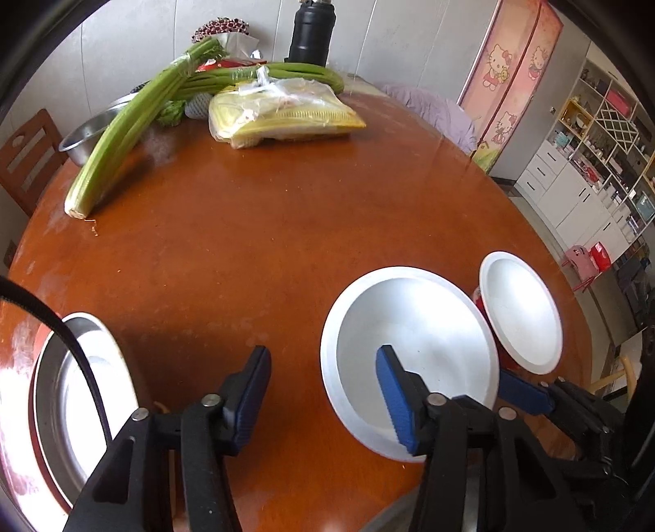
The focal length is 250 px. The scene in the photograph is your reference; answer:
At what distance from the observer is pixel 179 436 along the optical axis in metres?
0.06

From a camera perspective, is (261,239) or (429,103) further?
(429,103)

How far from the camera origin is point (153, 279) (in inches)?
6.68

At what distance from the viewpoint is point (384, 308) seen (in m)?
0.15

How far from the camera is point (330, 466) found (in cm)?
12.6

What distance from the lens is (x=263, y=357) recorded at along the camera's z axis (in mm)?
108

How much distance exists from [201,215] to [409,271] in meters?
0.19

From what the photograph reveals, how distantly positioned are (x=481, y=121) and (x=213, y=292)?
2026 millimetres

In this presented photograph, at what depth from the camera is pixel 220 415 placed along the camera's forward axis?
7.1 cm

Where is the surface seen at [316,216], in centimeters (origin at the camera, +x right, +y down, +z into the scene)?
(-0.8, -6.6, 23.2)

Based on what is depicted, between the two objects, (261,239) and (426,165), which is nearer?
(261,239)

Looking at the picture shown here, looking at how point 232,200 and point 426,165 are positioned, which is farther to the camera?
point 426,165

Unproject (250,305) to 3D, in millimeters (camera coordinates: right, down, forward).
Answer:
(-53, 14, 174)

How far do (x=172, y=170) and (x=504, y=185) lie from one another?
3083mm

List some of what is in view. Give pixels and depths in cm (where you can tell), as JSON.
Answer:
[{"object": "bagged yellow pack", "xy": [283, 114], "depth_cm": 25.8}, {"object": "black flask", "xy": [309, 32]}, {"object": "wooden chair", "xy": [24, 160]}, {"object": "steel basin", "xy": [94, 131]}, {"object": "red plate", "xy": [77, 404]}]

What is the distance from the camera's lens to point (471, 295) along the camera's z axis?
21.5cm

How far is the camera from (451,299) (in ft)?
0.47
